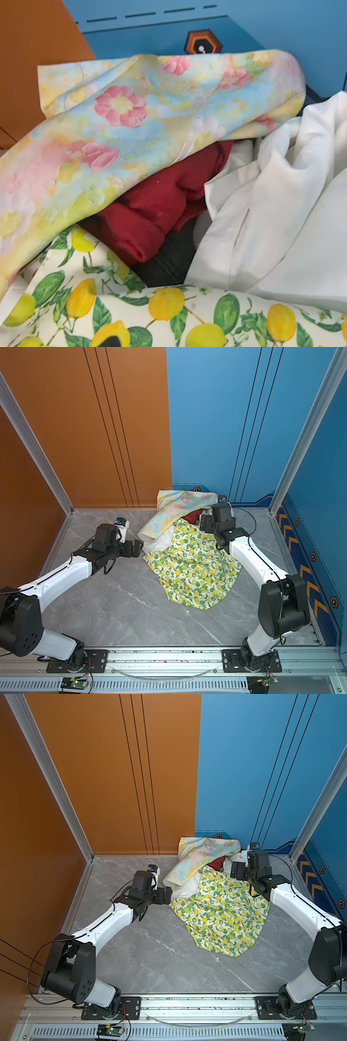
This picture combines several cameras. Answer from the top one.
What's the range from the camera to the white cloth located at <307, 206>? 19.9 centimeters.
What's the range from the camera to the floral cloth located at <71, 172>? 25.8 centimeters.
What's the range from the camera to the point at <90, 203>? 24.1 centimeters.
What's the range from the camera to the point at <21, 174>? 27.9 centimeters.
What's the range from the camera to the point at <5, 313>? 24.9 centimeters.
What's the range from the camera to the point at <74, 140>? 27.9 centimeters.
